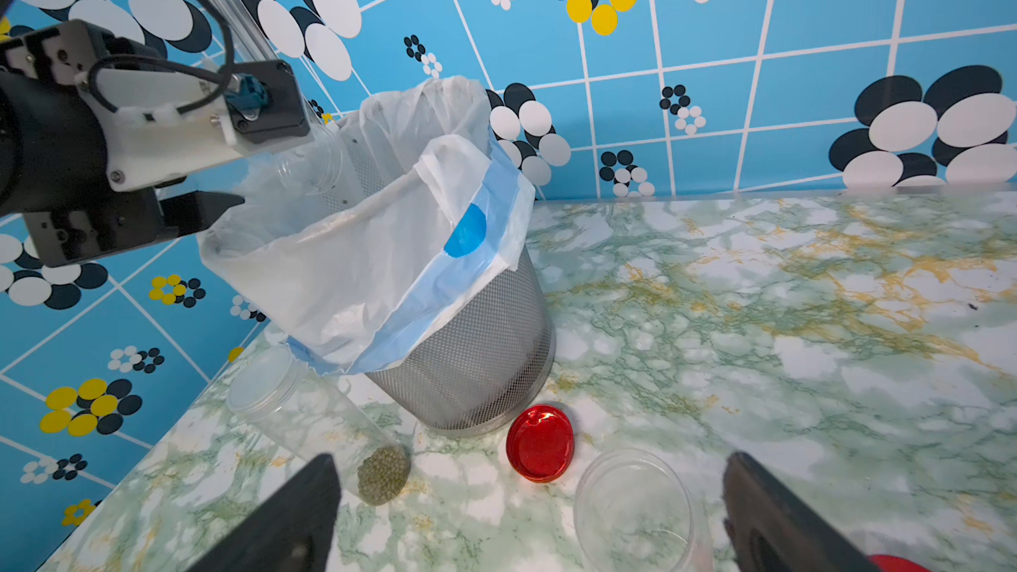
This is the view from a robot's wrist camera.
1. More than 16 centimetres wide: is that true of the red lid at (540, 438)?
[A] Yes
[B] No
[B] No
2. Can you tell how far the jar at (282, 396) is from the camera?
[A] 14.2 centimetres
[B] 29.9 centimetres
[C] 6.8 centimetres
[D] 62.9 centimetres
[B] 29.9 centimetres
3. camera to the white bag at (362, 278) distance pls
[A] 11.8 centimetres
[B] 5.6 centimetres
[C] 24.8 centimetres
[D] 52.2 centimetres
[C] 24.8 centimetres
